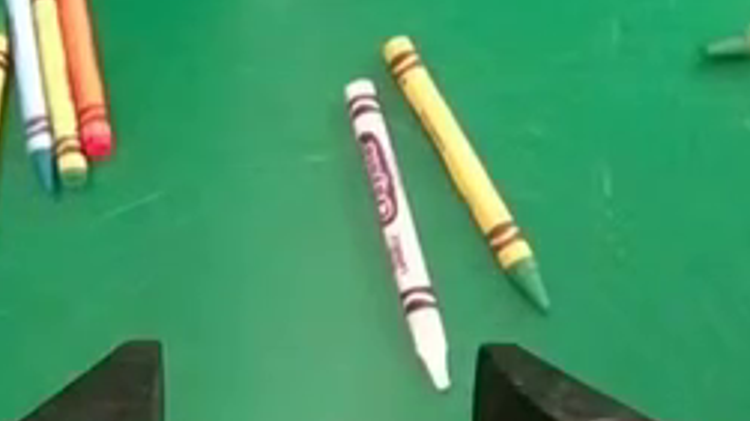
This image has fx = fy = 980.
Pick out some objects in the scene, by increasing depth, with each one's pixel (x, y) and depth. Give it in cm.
white crayon: [416, 297], 25.9 cm
yellow crayon: [404, 64], 28.5 cm

